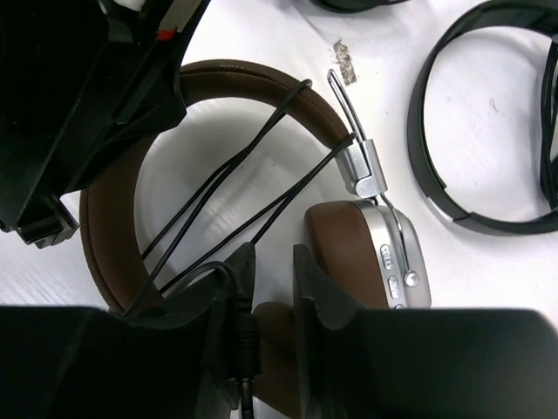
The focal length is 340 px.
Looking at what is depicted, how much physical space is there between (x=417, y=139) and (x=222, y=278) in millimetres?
163

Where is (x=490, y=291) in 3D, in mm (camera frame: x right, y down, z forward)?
(138, 57, 230)

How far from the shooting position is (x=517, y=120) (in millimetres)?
246

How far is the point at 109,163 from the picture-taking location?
0.13 m

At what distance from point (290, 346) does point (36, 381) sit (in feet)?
0.41

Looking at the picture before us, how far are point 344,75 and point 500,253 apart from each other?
16.2cm

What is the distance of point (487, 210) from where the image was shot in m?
0.23

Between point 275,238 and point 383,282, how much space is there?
8.3 cm

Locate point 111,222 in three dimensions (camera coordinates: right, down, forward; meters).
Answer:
(-0.081, 0.007, 0.156)

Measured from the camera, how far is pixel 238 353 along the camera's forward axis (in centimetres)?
9.4

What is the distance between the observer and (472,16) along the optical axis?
8.63 inches

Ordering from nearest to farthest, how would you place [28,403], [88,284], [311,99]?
[28,403] → [311,99] → [88,284]

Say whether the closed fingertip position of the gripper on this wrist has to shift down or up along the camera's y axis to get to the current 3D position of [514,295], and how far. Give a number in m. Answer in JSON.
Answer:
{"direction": "down", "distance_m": 0.042}

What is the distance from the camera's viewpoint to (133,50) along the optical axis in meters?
0.06

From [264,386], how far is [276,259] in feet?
0.25

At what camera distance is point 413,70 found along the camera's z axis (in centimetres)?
23.6

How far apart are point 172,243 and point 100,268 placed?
0.158 ft

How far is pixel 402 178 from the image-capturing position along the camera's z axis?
0.742ft

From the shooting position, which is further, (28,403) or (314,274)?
(314,274)

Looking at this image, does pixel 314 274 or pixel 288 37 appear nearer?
pixel 314 274

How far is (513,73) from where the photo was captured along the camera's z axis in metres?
0.25

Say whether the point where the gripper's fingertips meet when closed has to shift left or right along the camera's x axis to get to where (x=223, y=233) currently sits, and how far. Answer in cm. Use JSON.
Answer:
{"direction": "left", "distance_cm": 3.1}

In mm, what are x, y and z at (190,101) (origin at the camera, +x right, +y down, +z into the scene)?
(-46, -51, 164)

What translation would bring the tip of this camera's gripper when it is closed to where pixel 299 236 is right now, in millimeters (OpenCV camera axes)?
(14, -1, 61)

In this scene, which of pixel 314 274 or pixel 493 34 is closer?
pixel 314 274

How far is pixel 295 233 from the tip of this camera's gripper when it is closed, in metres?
0.06

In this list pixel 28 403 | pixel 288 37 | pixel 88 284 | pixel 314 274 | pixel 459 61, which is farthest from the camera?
pixel 459 61
